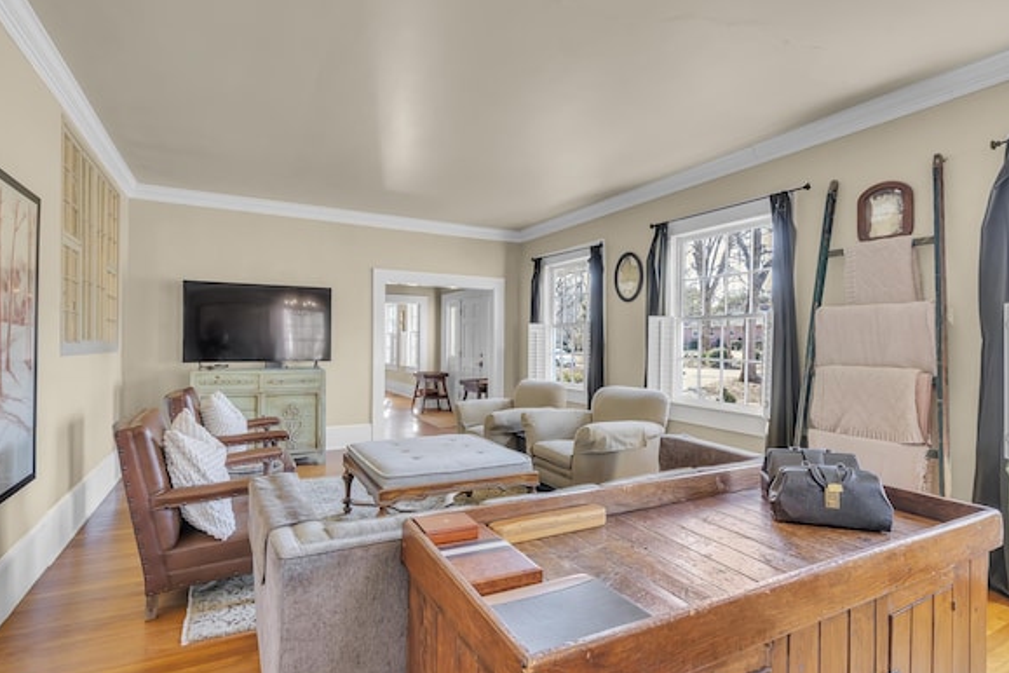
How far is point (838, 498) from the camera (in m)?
1.425
